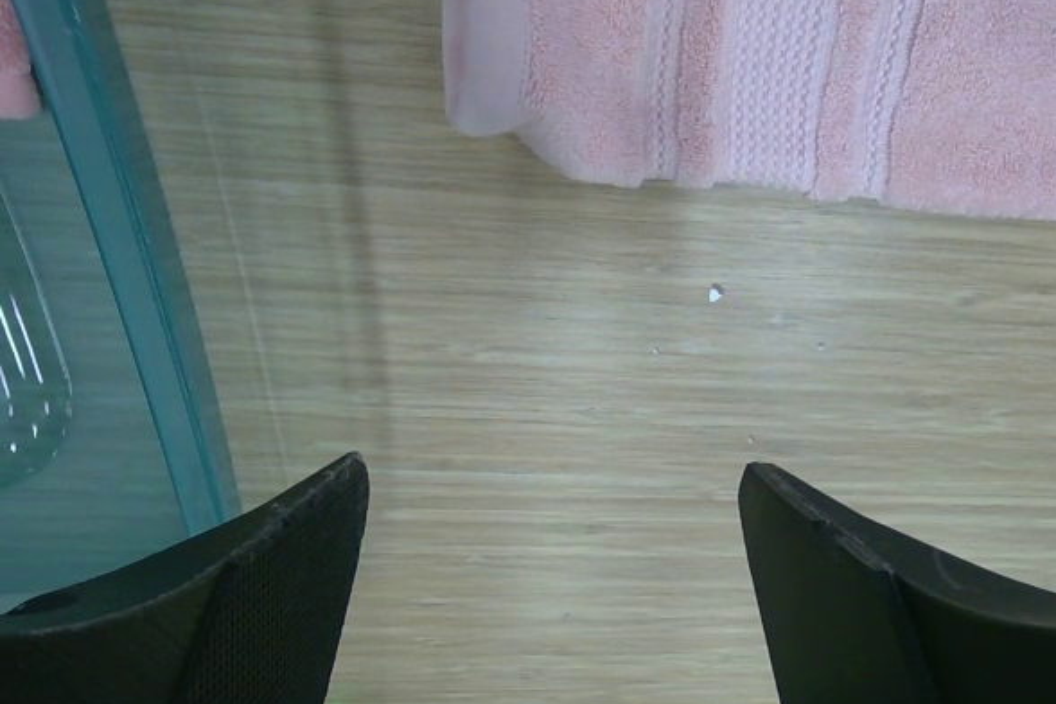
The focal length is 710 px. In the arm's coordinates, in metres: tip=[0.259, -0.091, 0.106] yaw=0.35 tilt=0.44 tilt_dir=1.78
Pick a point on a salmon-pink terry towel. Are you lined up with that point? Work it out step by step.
Salmon-pink terry towel: pixel (972, 83)
Where the gripper would land: (543, 318)
Error right in the picture ≈ 0.127 m
Error up in the picture ≈ 0.075 m
Picture right, in the arm's axes = (cos(yaw), sin(yaw)) = (cos(0.35), sin(0.35)) = (0.939, 0.343)
Picture up, in the arm's axes = (-sin(yaw), cos(yaw)) = (-0.343, 0.939)
Move = error right * picture right + error up * picture up = 0.127 * (0.939, 0.343) + 0.075 * (-0.343, 0.939) = (0.094, 0.114) m
Target = tip + move = (0.259, -0.091) + (0.094, 0.114) = (0.353, 0.023) m
Length of the move = sqrt(0.094^2 + 0.114^2) = 0.148 m
Lined up (within 0.02 m)? 0.148 >= 0.02, so no
